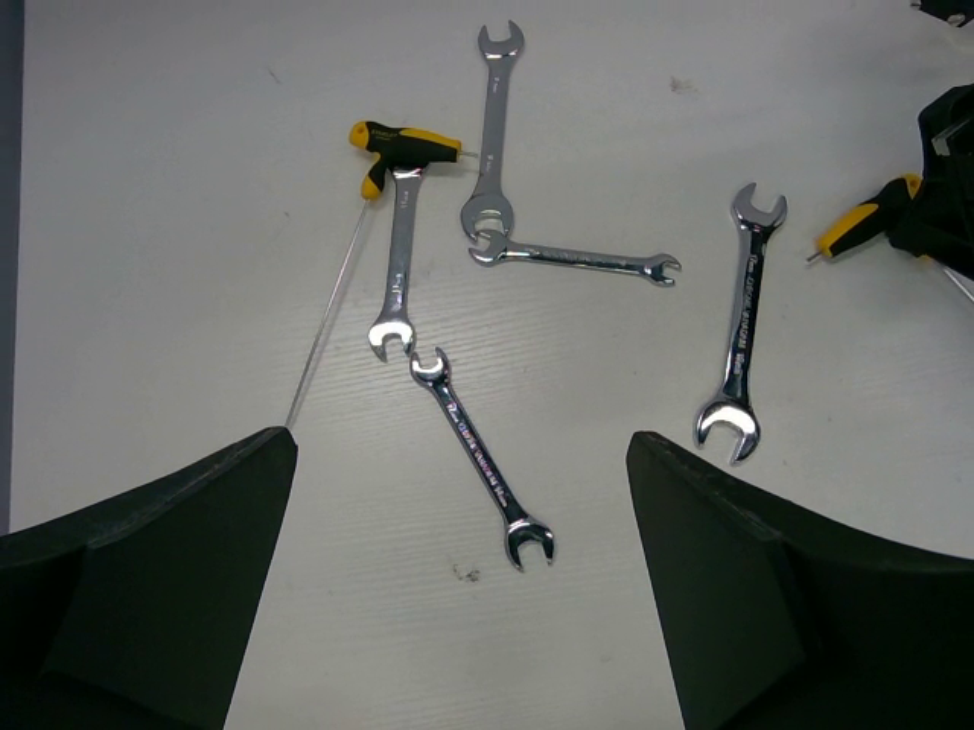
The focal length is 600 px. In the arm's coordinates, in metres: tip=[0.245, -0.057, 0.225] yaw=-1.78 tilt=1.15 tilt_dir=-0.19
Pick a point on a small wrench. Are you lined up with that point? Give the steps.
Small wrench: at (522, 528)
Spot straight below the gripper: (487, 498)
Offset right in the picture ≈ 0.021 m
Offset up in the picture ≈ -0.017 m
Picture right, in the arm's axes = (cos(yaw), sin(yaw)) = (cos(-1.78), sin(-1.78)) = (-0.208, -0.978)
Picture up, in the arm's axes = (-sin(yaw), cos(yaw)) = (0.978, -0.208)
Move = offset right × picture right + offset up × picture up = 0.021 × (-0.208, -0.978) + (-0.017) × (0.978, -0.208) = (-0.021, -0.017) m
Goal = tip + move = (0.245, -0.057) + (-0.021, -0.017) = (0.224, -0.074) m
Distance to move = √((-0.021)² + (-0.017)²) = 0.027 m
Lined up (within 0.02 m)? 0.027 ≥ 0.02, so no
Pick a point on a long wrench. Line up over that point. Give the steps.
Long wrench: at (489, 204)
Spot straight below the gripper: (487, 498)
Offset right in the picture ≈ 0.002 m
Offset up in the picture ≈ 0.192 m
Picture right, in the arm's axes = (cos(yaw), sin(yaw)) = (cos(-1.78), sin(-1.78)) = (-0.208, -0.978)
Picture up, in the arm's axes = (-sin(yaw), cos(yaw)) = (0.978, -0.208)
Move = offset right × picture right + offset up × picture up = 0.002 × (-0.208, -0.978) + 0.192 × (0.978, -0.208) = (0.187, -0.042) m
Goal = tip + move = (0.245, -0.057) + (0.187, -0.042) = (0.432, -0.099) m
Distance to move = √(0.187² + (-0.042)²) = 0.192 m
Already lined up (within 0.02 m)? 0.192 ≥ 0.02, so no
